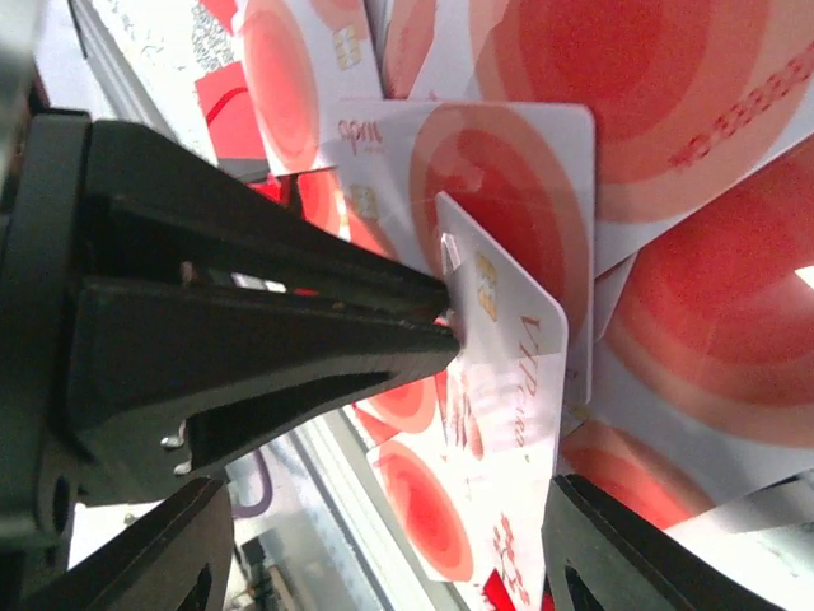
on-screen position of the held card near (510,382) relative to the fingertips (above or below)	Above
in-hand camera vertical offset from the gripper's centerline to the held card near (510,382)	Up by 9 mm
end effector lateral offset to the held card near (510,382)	Right by 24 mm
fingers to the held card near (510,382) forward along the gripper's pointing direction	25 mm
